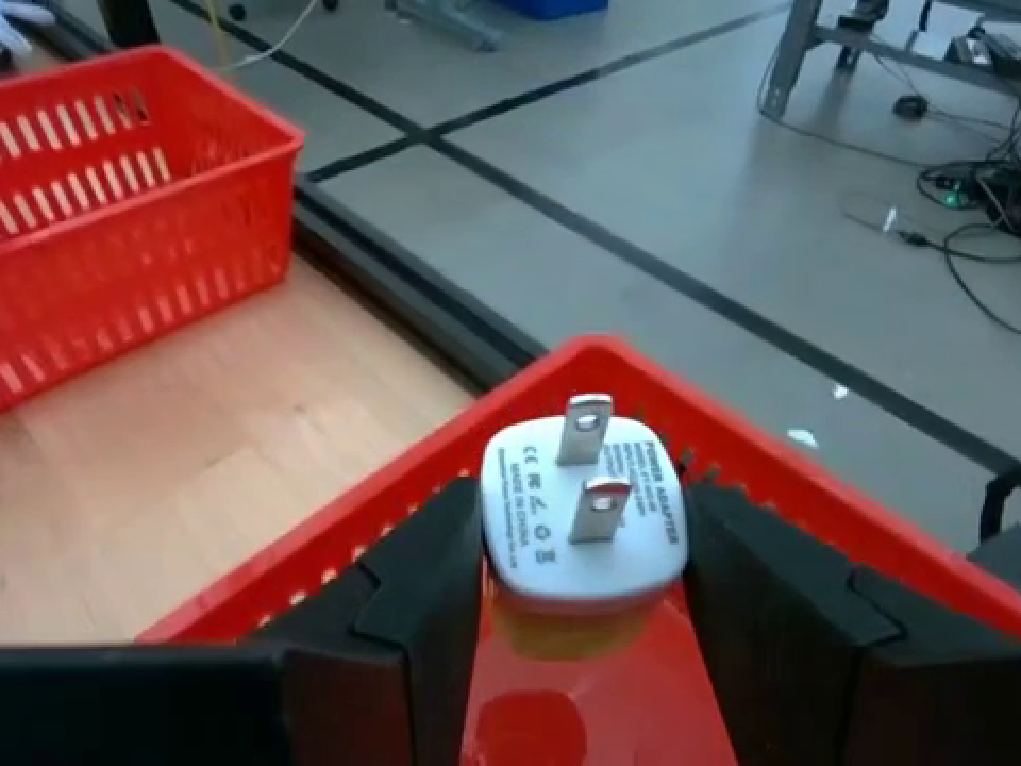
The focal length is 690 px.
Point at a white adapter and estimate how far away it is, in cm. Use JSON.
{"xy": [581, 490], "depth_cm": 9.2}
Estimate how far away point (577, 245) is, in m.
1.867
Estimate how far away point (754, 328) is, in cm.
165.0
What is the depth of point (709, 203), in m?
2.066
